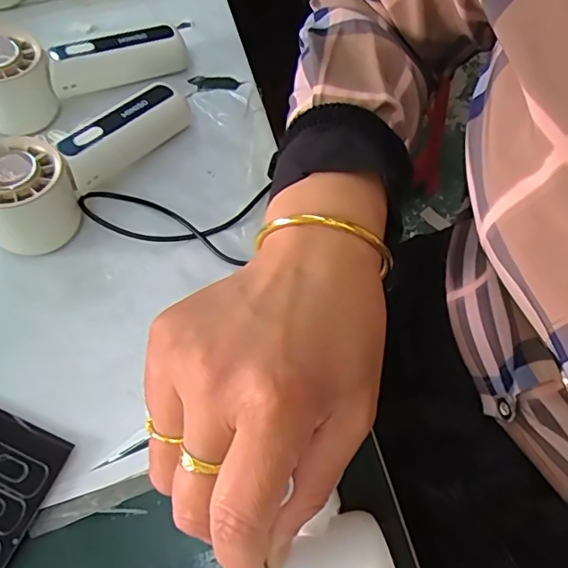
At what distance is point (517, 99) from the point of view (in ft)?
0.648

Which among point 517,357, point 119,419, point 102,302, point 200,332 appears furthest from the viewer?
point 102,302

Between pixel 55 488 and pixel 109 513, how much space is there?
3.2 centimetres

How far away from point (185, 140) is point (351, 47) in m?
0.158

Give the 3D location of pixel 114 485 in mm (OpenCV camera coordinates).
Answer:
(-89, 106, 297)

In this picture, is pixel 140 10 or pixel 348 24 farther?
pixel 140 10

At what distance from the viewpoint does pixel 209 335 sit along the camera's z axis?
0.206 m

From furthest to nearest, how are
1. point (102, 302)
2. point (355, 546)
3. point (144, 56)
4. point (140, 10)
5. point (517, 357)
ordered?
1. point (140, 10)
2. point (144, 56)
3. point (102, 302)
4. point (517, 357)
5. point (355, 546)

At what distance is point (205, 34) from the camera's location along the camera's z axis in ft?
1.545

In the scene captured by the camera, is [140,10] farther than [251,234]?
Yes

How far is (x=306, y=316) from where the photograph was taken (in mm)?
206

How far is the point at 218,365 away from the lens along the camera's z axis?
7.61 inches

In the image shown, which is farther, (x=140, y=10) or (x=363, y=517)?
(x=140, y=10)

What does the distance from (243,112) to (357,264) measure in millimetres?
236

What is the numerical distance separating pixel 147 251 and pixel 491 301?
8.55 inches

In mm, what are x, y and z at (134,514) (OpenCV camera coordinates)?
(-76, 119, 290)

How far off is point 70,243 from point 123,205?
0.139 ft

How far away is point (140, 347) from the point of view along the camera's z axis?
0.336 metres

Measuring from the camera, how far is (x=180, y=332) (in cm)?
21.2

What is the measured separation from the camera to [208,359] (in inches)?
7.72

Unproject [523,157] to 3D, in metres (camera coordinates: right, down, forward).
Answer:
(0.088, -0.047, 0.196)

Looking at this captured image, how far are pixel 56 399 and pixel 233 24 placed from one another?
32.6 centimetres

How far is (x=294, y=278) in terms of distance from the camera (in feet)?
0.725
